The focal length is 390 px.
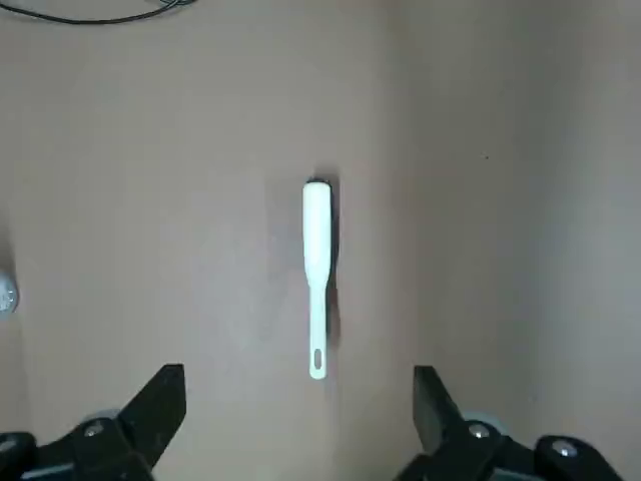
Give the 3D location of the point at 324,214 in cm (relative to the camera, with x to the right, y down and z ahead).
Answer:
(0.2, -4.4, 54.5)

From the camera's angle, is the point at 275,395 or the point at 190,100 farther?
the point at 275,395

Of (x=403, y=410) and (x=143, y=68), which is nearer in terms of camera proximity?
(x=143, y=68)

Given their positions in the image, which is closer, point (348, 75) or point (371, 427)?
point (348, 75)

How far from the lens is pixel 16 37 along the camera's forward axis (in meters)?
0.581

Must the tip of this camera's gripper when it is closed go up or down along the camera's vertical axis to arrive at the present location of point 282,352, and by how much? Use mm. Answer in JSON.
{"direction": "down", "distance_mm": 122}

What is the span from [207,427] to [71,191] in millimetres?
443

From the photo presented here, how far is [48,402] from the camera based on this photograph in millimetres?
655

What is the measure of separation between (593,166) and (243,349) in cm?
61.1

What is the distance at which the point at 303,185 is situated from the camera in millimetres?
596

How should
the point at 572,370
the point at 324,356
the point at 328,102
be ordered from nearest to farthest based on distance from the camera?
the point at 324,356 < the point at 328,102 < the point at 572,370

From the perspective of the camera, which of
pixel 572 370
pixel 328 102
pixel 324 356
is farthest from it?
pixel 572 370

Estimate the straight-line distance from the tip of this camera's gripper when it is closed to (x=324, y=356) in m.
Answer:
0.400

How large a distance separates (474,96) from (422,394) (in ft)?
1.824

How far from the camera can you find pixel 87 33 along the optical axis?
0.578 meters

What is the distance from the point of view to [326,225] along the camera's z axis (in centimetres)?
54.9

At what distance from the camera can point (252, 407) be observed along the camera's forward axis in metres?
0.644

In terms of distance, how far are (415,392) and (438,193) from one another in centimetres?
49.1

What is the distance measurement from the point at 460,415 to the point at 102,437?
0.309 ft

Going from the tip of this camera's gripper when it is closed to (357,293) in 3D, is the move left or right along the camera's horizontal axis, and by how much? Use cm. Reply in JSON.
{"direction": "right", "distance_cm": 6.3}

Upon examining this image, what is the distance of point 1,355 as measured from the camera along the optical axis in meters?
0.646

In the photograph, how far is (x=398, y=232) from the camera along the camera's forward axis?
601 millimetres

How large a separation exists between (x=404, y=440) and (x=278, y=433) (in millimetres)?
209

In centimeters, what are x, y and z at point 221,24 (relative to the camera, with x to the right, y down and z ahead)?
(-14.9, -32.8, 57.1)

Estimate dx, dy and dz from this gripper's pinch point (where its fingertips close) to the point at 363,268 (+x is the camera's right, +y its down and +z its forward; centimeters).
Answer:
(7.2, -1.6, 45.3)

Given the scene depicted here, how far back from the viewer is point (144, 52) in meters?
0.579

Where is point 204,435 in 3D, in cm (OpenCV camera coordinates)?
(-19.9, 32.1, 65.3)
